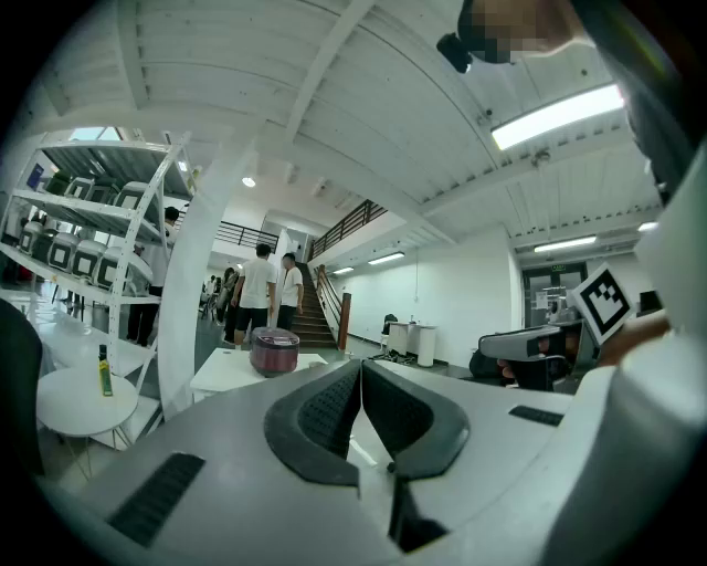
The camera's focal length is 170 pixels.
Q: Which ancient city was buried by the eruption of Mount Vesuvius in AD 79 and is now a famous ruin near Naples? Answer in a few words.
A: Pompeii, in Italy
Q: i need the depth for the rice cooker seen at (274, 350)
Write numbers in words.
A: Seventy-one centimetres
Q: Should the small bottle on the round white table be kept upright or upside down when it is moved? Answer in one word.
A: Upright
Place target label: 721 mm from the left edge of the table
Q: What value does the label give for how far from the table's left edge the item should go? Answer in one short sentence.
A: The label gives 721 mm.
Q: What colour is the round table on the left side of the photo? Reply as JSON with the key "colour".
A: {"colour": "white"}
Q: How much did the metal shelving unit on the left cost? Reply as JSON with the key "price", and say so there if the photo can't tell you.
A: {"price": "cannot tell from the photo"}
